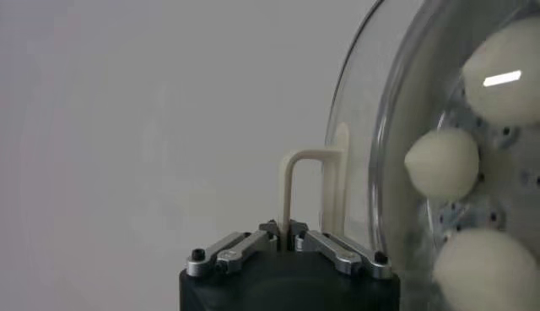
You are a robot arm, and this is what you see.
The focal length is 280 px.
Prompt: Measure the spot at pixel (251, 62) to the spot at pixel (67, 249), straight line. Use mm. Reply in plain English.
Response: Around 515 mm.

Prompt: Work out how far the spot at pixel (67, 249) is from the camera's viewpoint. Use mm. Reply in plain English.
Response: The camera is 546 mm from the spot at pixel (67, 249).

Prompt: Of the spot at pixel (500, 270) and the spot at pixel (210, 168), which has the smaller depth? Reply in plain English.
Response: the spot at pixel (500, 270)

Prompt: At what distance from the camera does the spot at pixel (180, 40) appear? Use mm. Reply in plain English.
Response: Roughly 525 mm.

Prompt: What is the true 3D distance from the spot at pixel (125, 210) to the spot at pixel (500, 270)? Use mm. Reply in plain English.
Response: approx 570 mm

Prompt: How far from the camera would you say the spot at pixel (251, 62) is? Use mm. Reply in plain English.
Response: It's about 515 mm away.

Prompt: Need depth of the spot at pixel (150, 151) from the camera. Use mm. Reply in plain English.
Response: The camera is 540 mm from the spot at pixel (150, 151).

